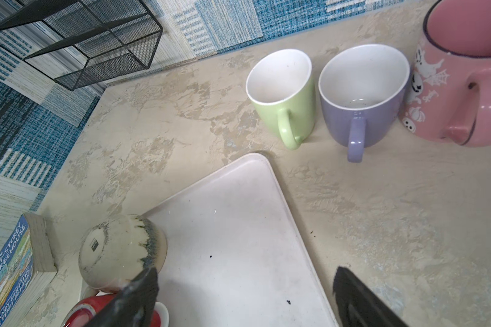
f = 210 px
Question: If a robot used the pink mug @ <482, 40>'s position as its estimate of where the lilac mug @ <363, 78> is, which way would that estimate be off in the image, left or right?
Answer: Right

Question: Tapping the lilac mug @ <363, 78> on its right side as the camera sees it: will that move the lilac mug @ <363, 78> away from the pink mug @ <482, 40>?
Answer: Yes

